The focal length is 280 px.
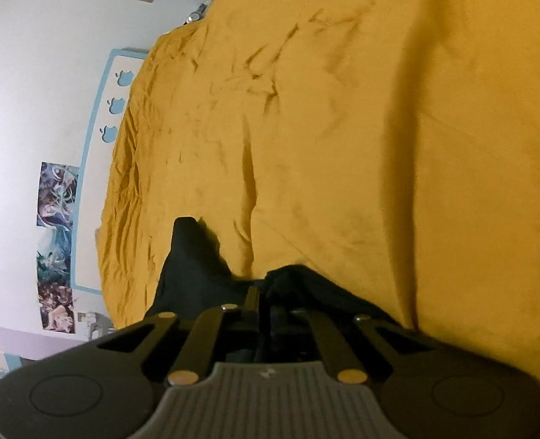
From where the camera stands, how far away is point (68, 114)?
1.34 metres

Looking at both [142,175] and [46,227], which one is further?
[46,227]

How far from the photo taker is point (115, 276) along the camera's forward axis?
51.48 inches

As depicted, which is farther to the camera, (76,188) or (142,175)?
(76,188)

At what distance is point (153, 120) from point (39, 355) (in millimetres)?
1858

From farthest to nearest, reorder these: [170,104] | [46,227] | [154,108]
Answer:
1. [46,227]
2. [154,108]
3. [170,104]

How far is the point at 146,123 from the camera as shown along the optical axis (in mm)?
1192

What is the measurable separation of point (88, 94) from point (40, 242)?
1.01 m

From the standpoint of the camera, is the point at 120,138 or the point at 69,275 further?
the point at 69,275

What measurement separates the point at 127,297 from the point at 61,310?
3.305ft

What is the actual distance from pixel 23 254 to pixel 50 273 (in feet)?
0.81

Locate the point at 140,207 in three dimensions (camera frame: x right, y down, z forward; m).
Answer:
(-0.591, -0.056, 1.233)

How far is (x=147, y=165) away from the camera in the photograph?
1.18m

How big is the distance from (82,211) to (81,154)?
35.3cm

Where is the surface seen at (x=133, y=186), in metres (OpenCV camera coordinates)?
(-0.646, -0.161, 1.266)

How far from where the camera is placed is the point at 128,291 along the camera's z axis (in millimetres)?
1237

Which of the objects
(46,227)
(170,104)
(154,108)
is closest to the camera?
(170,104)

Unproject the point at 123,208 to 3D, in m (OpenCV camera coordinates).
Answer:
(-0.707, -0.057, 1.275)

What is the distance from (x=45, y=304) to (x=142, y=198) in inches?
52.81

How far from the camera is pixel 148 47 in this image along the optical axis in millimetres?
1395

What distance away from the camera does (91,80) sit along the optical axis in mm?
1326

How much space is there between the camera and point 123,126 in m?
1.29

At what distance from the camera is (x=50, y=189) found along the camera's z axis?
1.43m
